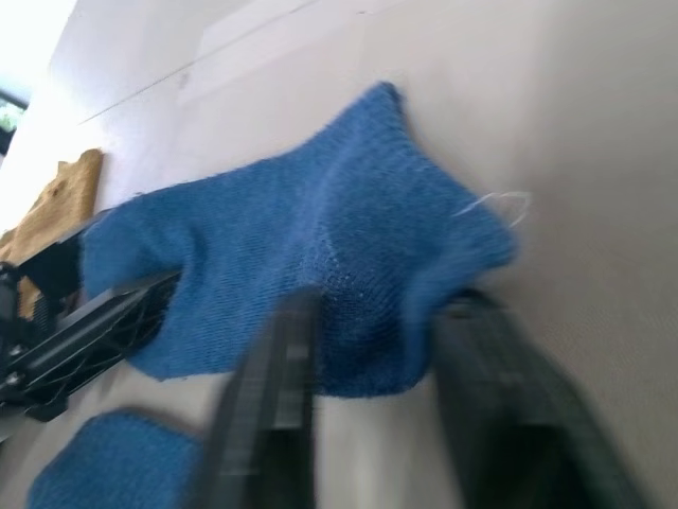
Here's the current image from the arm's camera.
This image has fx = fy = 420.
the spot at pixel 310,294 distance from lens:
3.5 inches
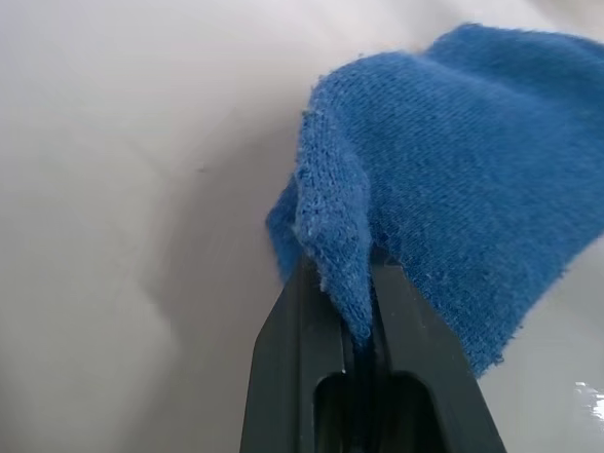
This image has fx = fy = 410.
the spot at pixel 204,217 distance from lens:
4.3 inches
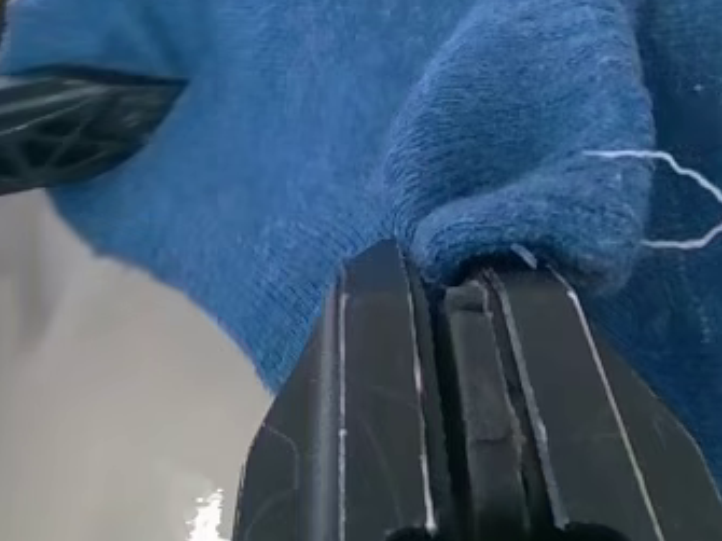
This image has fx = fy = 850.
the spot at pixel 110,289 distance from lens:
8.6 inches
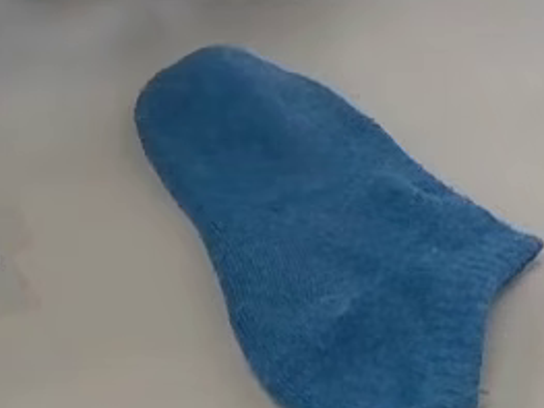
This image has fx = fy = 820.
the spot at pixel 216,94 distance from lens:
11.4 inches
